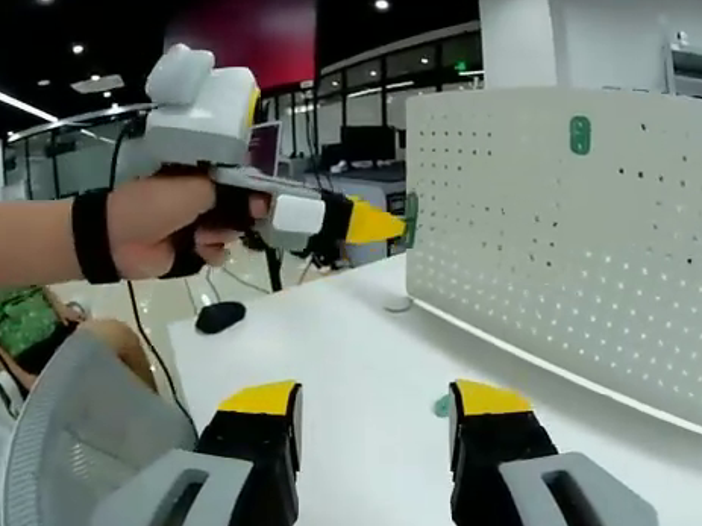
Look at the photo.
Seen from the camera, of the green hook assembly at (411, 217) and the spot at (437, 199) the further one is the spot at (437, 199).
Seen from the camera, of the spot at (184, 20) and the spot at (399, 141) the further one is the spot at (399, 141).
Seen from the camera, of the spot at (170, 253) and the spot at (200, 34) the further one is the spot at (200, 34).
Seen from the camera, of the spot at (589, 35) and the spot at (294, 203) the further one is the spot at (589, 35).
